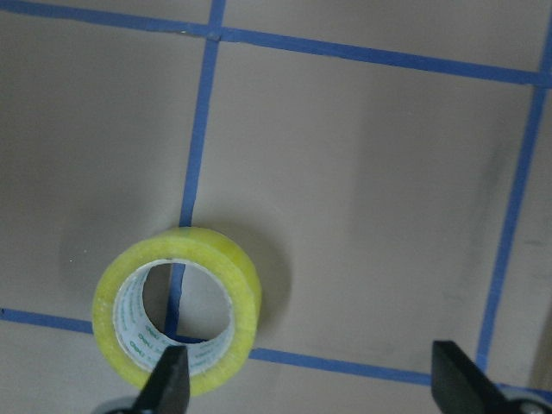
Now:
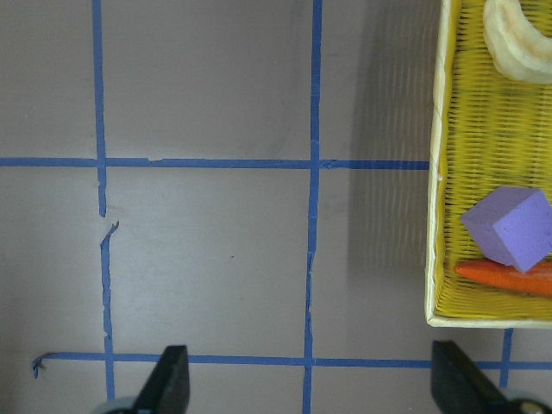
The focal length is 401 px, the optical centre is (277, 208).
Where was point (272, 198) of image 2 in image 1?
out of view
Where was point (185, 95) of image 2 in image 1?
[306, 266]
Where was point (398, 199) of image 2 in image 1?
out of view
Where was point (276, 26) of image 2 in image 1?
[457, 190]
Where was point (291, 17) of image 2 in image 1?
[481, 181]
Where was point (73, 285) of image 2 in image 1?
out of view
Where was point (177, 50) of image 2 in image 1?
[306, 202]
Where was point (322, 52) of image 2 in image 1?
[517, 235]
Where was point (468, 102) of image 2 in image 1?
out of view
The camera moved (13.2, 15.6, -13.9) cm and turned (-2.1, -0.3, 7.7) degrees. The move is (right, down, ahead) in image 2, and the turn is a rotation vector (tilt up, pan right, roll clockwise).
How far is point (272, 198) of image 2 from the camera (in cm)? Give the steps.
Match in image 1: out of view, so can't triangulate
Depth by eye: about 45.9 cm
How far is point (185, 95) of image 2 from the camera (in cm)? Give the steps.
Match in image 1: (306, 266)
Lens distortion: small
Without the rotation = (306, 266) rotated by (2.1, 0.3, -7.7) degrees = (314, 247)
Disparity in y = 247 - 95 = 152 px
Pixels from centre = 247 - 208 = 39 px
Depth = (focal length * move down - pixels from centre * move ahead) / disparity = (401 * 15.6 - 39 * (-13.9)) / 152 = (6255.6 - (-542.1)) / 152 = 6797.7 / 152 = 44.7 cm
